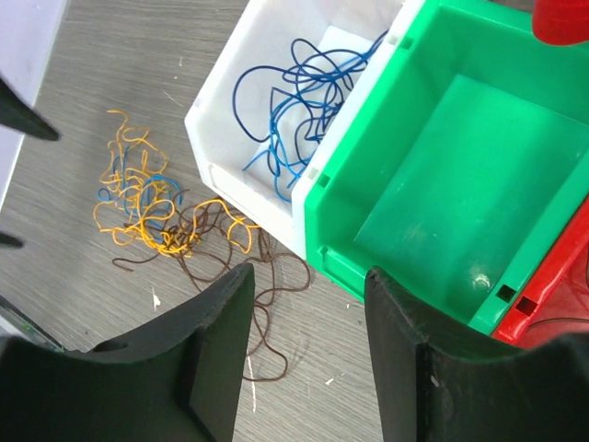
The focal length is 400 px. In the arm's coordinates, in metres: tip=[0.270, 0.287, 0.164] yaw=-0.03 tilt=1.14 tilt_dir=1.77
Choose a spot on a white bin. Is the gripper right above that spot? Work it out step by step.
White bin: pixel (340, 23)
Where the gripper would land: (403, 291)
Offset right in the picture ≈ -0.032 m
Offset up in the picture ≈ 0.207 m
Picture right, in the arm's axes = (cos(yaw), sin(yaw)) = (cos(-0.03), sin(-0.03)) = (1.000, -0.030)
Picture up, in the arm's axes = (-sin(yaw), cos(yaw)) = (0.030, 1.000)
Move = offset right · picture right + offset up · picture up = -0.032 · (1.000, -0.030) + 0.207 · (0.030, 1.000) = (-0.026, 0.208) m
New position = tip + move = (0.270, 0.287) + (-0.026, 0.208) = (0.244, 0.495) m
Length of the move = √((-0.026)² + 0.208²) = 0.210 m
Lined up (within 0.02 m)? 0.210 ≥ 0.02, so no
